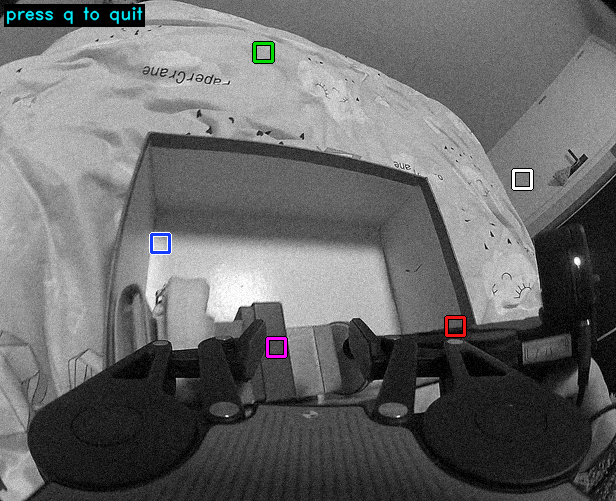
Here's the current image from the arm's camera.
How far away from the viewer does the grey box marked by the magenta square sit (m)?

0.208

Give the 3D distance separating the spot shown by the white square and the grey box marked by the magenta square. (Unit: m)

2.418

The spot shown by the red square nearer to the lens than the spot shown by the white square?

Yes.

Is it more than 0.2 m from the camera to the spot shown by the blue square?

Yes.

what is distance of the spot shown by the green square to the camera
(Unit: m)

0.517

